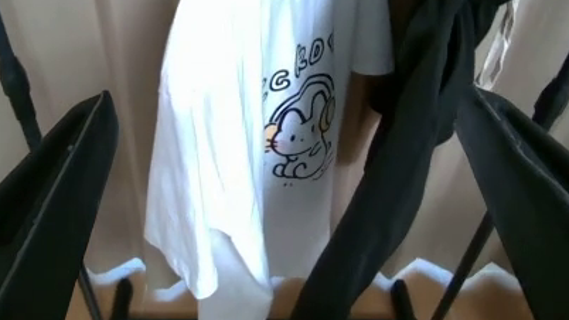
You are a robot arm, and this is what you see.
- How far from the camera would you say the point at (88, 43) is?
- About 77.7 cm.
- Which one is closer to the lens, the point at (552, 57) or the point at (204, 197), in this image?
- The point at (204, 197).
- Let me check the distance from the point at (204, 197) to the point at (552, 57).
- About 72.5 cm.
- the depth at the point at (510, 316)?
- About 136.3 cm.
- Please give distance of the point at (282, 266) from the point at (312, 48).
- About 51.4 cm.
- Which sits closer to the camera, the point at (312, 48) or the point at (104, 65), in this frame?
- The point at (312, 48).
